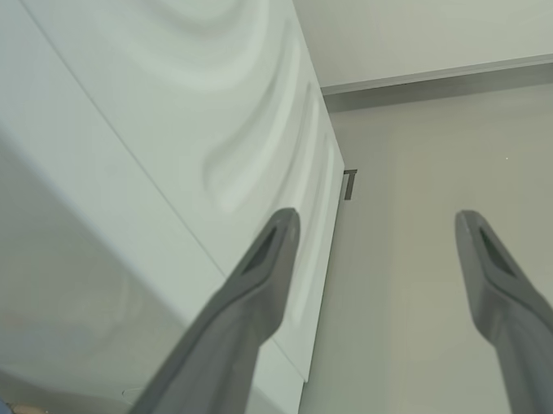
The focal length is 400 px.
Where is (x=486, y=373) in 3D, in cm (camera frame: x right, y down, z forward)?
(22.2, 18.1, 40.5)

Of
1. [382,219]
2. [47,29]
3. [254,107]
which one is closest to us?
[47,29]

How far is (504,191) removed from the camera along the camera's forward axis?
56.4 centimetres

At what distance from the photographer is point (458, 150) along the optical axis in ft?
2.18

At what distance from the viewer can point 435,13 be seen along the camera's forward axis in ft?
2.11

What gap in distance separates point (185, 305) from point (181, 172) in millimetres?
89

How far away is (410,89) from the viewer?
0.86 m

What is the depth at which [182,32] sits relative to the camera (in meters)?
0.30

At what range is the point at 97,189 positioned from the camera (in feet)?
0.75

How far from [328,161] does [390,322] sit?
25.7cm

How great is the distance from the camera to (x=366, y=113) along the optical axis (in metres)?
0.85

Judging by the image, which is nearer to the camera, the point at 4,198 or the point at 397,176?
the point at 4,198

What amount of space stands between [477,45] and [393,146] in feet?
0.80

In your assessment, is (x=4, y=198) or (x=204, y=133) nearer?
(x=4, y=198)

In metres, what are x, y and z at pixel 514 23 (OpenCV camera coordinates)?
(0.411, -0.324, 0.620)

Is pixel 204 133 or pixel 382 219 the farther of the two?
pixel 382 219

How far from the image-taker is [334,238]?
2.046 feet

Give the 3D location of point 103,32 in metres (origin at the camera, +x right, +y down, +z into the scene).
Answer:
(-0.095, -0.097, 0.237)

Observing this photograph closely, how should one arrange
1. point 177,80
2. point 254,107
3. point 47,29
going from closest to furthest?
point 47,29 → point 177,80 → point 254,107

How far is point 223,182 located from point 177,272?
0.284ft

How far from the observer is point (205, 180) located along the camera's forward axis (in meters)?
0.32

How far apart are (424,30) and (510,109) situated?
226mm

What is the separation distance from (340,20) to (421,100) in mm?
253
